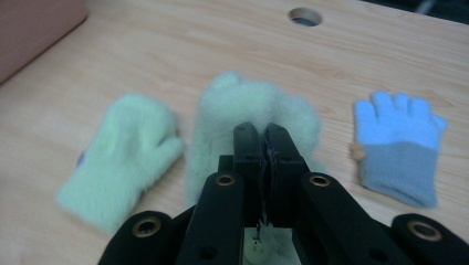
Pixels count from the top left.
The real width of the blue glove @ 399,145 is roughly 7 cm.
